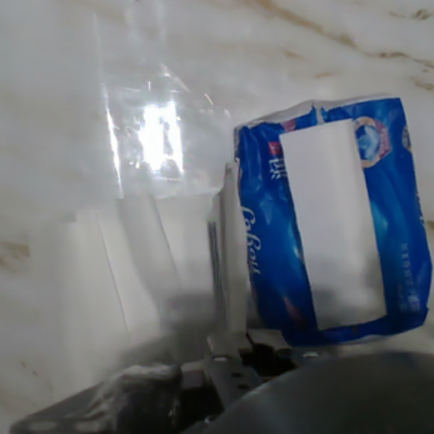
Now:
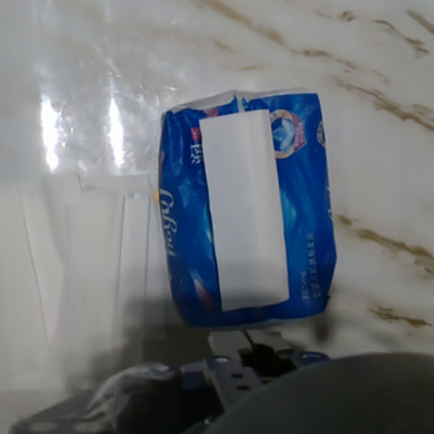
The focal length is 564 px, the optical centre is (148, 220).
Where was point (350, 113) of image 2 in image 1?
[433, 113]
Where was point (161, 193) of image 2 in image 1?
[242, 210]
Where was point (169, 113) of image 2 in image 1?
[244, 128]
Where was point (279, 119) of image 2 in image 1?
[362, 127]
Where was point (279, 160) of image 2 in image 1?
[366, 170]
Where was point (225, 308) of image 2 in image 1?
[321, 326]
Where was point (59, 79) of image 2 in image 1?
[129, 102]
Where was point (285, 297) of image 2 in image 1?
[383, 311]
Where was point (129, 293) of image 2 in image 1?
[212, 313]
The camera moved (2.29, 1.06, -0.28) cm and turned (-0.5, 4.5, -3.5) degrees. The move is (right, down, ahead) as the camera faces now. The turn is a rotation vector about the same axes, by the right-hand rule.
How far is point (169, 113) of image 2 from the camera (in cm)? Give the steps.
Same point in image 1: (244, 128)
Lens distortion: small
Corrected for the turn = (244, 128) rotated by (0.5, -4.5, 3.5) degrees = (205, 129)
Parallax in x = 205 - 169 = 36 px
Pixels from centre = 205 - 148 = 57 px
Depth = (focal length × move right - pixels from centre × move ahead) / parallax = (564 × 2.29 - 57 × (-0.28)) / 36 = (1291.56 - (-15.96)) / 36 = 1307.52 / 36 = 36.3 cm
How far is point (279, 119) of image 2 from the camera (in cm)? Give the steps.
Same point in image 1: (362, 127)
Lens distortion: small
Corrected for the turn = (362, 127) rotated by (0.5, -4.5, 3.5) degrees = (318, 136)
Parallax in x = 318 - 279 = 39 px
Pixels from centre = 318 - 148 = 170 px
Depth = (focal length × move right - pixels from centre × move ahead) / parallax = (564 × 2.29 - 170 × (-0.28)) / 39 = (1291.56 - (-47.6)) / 39 = 1339.16 / 39 = 34.3 cm
